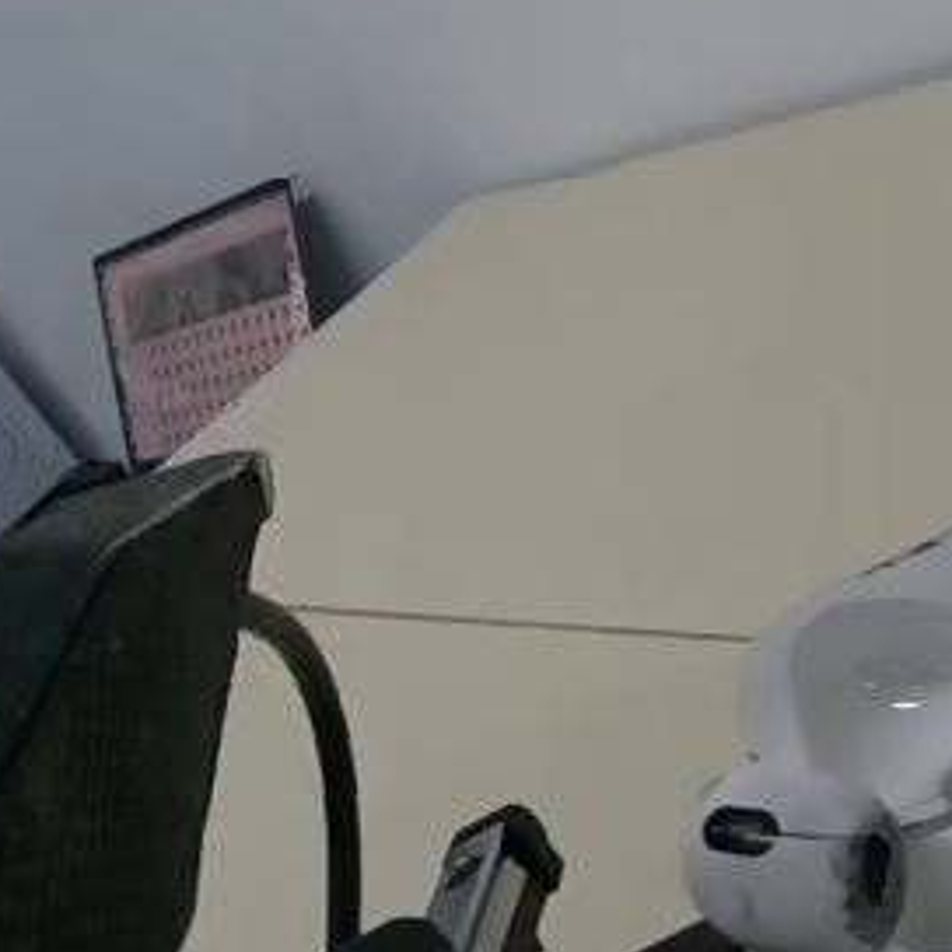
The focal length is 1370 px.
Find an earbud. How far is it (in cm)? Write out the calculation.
Location: (796, 862)
Opposite edges: (690, 833), (902, 894)
Size in pixels = √((902 − 690)² + (894 − 833)²) = 221 px
Actual size ≈ 1.8 cm
Depth = focal length × actual size / size in pixels = 1370 × 1.8 / 221 = 11.2 cm
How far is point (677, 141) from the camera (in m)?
0.792
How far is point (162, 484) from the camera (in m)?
0.092
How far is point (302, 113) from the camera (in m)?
0.917
